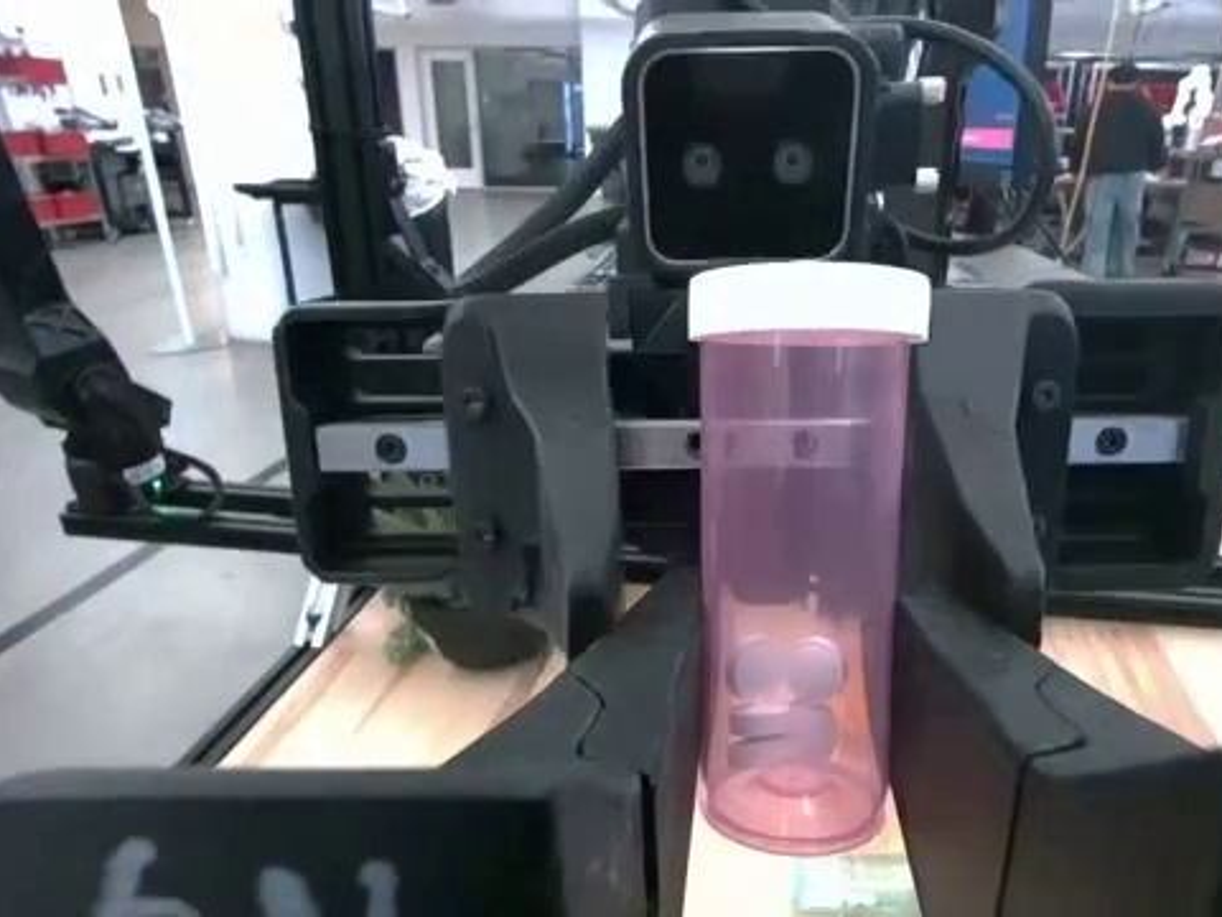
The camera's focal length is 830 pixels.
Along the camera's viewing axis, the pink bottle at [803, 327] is 3.2 inches out.
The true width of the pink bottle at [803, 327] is 0.8 inches.
